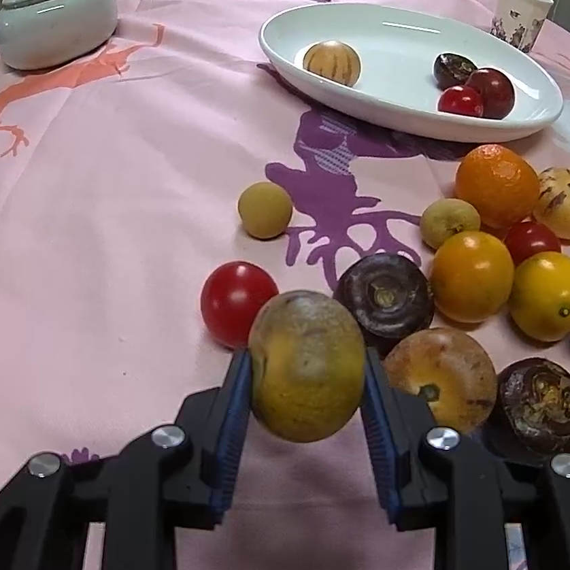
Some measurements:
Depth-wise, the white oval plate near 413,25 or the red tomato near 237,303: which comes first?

the red tomato

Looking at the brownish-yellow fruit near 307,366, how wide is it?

about 2.9 centimeters

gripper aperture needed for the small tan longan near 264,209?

about 2.6 centimeters

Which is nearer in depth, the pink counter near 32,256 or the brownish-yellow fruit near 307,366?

the brownish-yellow fruit

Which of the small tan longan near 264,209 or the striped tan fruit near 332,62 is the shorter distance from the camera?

the small tan longan

